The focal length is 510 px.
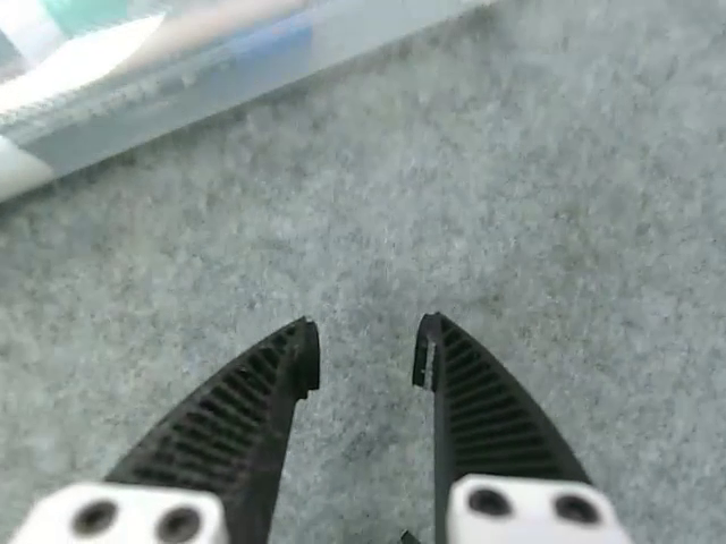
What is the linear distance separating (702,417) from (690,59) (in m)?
0.133

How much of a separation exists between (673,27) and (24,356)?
0.819 ft

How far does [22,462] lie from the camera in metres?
0.139

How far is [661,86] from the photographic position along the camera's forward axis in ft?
0.631

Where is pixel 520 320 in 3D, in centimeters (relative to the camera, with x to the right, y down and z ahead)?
(5.4, 1.8, 16.9)

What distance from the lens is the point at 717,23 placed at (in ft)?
0.662

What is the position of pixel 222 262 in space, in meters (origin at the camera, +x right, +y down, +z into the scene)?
(-0.040, -0.001, 0.156)

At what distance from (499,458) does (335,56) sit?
137 millimetres

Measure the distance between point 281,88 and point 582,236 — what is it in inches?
4.44

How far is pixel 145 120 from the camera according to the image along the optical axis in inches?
6.20

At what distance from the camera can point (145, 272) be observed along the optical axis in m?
0.151

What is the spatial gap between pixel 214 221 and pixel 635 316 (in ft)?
0.471

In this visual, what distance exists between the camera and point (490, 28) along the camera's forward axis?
0.183 metres

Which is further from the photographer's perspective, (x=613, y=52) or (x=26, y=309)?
(x=613, y=52)

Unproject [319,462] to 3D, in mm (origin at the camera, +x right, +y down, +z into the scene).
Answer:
(-11, 58, 152)

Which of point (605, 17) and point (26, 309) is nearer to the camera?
point (26, 309)

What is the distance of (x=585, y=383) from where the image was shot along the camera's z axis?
170mm

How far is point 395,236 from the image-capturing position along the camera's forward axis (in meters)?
0.166

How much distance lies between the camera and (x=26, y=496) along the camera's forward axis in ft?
0.452

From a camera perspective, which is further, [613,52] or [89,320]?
[613,52]

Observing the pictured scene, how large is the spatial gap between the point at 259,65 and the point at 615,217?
13.2 centimetres
